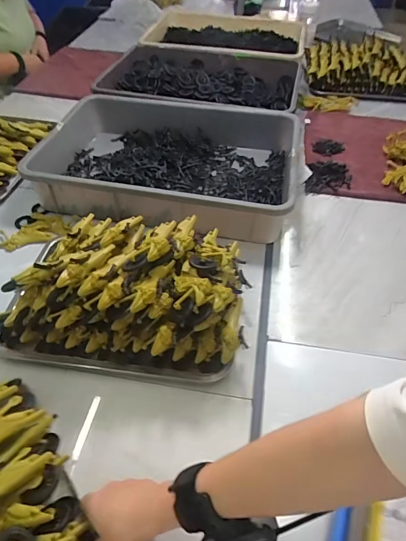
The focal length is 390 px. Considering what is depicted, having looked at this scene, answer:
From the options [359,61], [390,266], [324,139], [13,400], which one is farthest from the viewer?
[359,61]

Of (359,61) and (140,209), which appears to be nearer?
(140,209)

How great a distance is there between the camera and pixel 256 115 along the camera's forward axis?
0.888 metres

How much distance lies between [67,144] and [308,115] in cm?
64.5

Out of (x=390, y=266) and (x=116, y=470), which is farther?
(x=390, y=266)

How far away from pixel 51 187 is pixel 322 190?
55.4 centimetres

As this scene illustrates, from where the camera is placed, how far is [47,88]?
108.6 centimetres

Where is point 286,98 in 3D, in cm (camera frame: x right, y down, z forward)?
(22.9, -47.1, 107.2)

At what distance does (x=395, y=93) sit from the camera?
1161 mm

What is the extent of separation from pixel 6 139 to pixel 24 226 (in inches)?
10.80

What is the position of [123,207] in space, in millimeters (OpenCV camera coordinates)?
(-149, -118, 732)

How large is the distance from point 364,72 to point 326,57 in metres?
0.124

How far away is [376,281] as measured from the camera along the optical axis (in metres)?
0.680

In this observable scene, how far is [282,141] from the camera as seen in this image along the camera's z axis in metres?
0.912

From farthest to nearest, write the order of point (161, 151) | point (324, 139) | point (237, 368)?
point (324, 139), point (161, 151), point (237, 368)

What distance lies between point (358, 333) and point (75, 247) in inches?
17.78

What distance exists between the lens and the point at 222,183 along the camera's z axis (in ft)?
2.760

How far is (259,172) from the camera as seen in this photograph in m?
0.871

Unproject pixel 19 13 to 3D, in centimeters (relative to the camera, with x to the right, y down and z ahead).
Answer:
(-59.5, -83.2, 126.5)

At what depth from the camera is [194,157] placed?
88.6cm

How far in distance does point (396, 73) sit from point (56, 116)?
1.037 meters

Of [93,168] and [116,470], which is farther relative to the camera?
[93,168]

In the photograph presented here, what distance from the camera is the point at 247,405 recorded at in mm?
527
